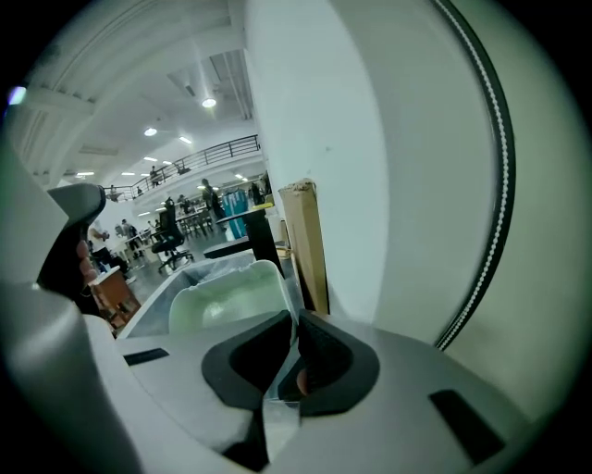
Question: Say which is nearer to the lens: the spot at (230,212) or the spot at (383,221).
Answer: spot at (383,221)

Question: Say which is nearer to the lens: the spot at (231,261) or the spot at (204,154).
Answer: spot at (231,261)

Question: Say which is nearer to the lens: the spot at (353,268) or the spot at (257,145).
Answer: spot at (353,268)

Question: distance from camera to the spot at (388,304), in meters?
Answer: 0.070

